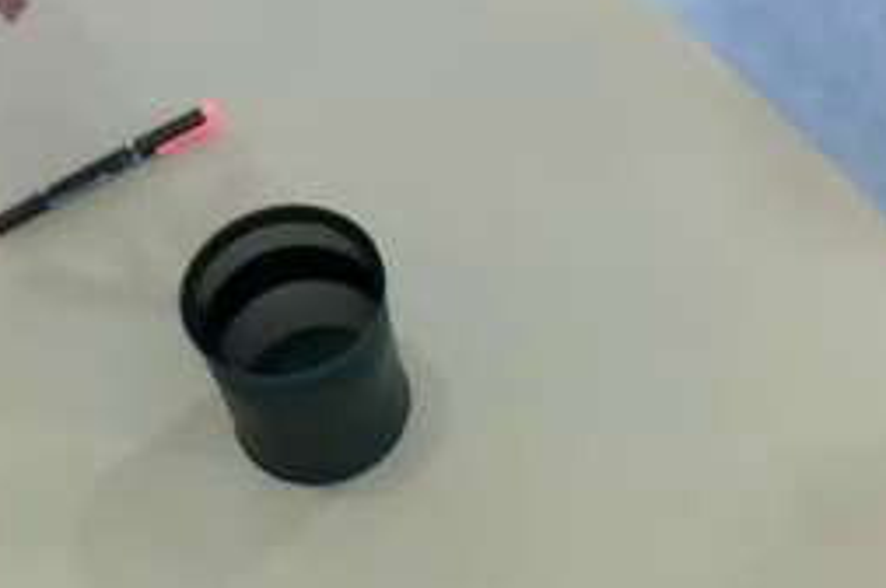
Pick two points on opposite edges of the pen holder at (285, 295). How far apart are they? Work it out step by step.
Actual span ≈ 12.1 cm
Opposite edges: (246, 215), (365, 468)
Span in the image = √((365 - 246)² + (468 - 215)²) = 280 px
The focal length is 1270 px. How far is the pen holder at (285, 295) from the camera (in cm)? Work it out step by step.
Distance from the camera = focal length × actual span / span in the image = 1270 × 12.1 / 280 = 54.9 cm
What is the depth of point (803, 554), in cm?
51.5
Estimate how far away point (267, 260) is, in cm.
53.3
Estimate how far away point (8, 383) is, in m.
0.614
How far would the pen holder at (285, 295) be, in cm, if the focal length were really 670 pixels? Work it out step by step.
Distance from the camera = focal length × actual span / span in the image = 670 × 12.1 / 280 = 29.0 cm
